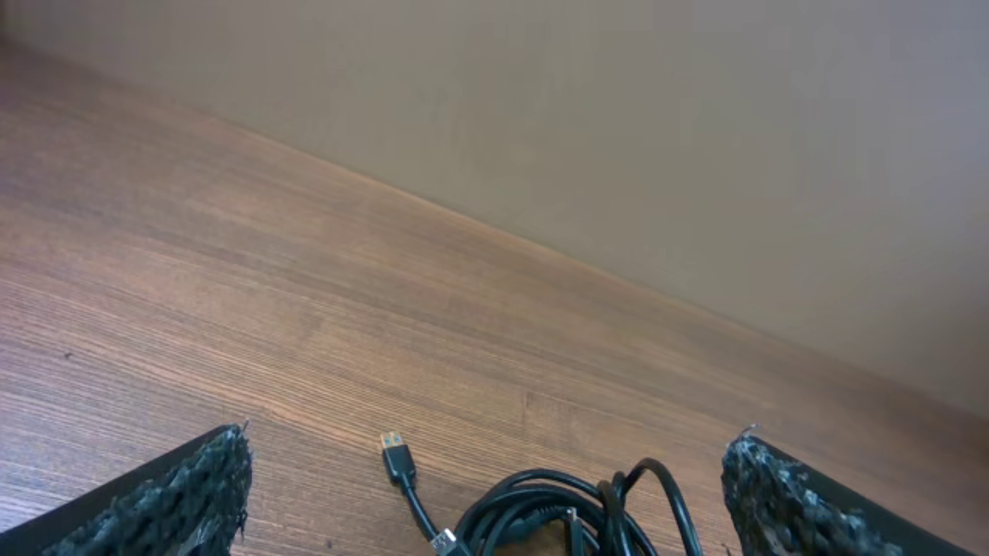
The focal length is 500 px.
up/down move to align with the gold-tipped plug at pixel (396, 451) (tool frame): 142 millimetres down
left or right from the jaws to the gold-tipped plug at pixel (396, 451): left
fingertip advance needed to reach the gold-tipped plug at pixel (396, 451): 142 millimetres
